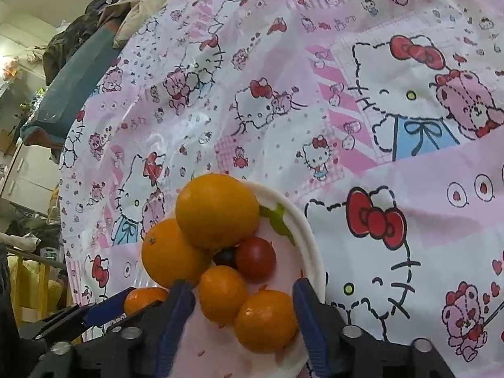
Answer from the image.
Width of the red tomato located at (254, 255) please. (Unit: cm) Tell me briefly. About 3.0 cm across.
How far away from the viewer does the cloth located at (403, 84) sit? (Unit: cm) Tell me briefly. The cloth located at (403, 84) sits about 14.4 cm away.
